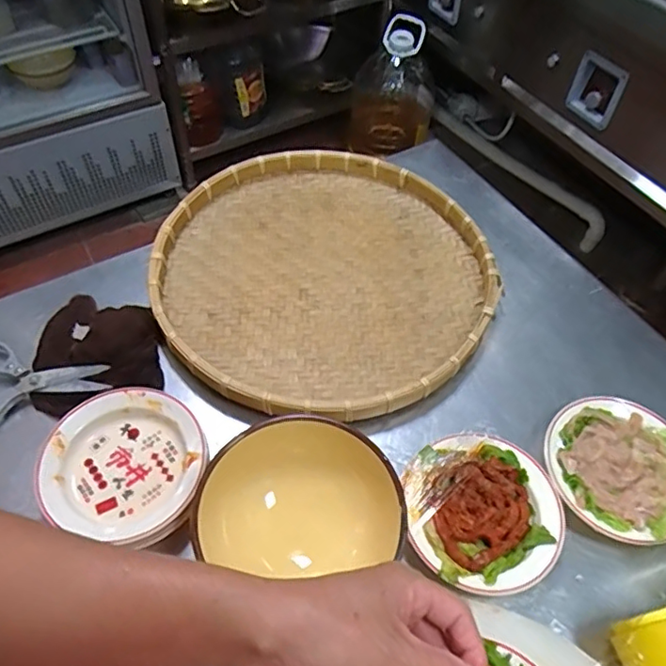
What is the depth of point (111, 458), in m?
0.549
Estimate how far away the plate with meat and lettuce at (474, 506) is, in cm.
57.0
